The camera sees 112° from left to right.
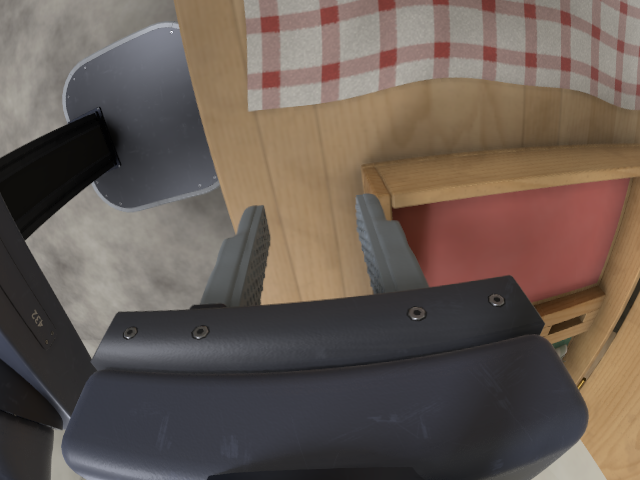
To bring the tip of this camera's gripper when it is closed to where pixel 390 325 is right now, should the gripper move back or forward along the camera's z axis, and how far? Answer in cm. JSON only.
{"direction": "back", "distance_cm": 9.5}

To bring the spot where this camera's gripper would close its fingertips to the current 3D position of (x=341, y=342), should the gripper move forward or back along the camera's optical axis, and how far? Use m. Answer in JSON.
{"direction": "back", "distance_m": 0.097}

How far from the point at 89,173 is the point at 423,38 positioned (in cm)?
78.4

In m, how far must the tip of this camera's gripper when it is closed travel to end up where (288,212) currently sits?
0.099

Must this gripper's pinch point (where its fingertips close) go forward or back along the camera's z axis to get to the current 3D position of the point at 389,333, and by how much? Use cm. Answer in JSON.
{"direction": "back", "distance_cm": 9.7}

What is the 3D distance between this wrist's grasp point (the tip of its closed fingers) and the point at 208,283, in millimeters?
70

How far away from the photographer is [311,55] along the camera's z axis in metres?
0.195

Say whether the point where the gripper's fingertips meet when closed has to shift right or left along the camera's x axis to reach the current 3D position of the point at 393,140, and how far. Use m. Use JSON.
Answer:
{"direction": "right", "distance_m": 0.058}

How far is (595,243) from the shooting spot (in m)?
0.281

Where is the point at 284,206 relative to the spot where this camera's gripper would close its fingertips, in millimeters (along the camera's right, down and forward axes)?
(-24, -15, 93)

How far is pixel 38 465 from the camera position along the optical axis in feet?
0.599

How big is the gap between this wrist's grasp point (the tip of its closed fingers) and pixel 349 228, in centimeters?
11.0

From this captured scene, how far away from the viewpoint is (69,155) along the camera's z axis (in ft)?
1.895

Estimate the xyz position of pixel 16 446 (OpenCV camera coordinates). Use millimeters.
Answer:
(-287, 196, 167)

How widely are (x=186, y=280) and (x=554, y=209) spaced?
4.397 ft

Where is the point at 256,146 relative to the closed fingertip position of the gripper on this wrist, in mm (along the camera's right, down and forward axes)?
(-42, -57, 66)

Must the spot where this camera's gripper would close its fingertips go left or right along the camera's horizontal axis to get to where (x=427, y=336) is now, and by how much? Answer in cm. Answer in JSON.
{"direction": "right", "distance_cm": 2.7}

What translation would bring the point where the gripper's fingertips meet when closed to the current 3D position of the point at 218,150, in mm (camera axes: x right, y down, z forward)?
(-71, -55, 65)

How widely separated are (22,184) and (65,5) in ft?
2.680

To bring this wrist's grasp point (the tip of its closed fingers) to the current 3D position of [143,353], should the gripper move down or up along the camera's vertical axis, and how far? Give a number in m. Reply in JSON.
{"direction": "down", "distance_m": 0.038}
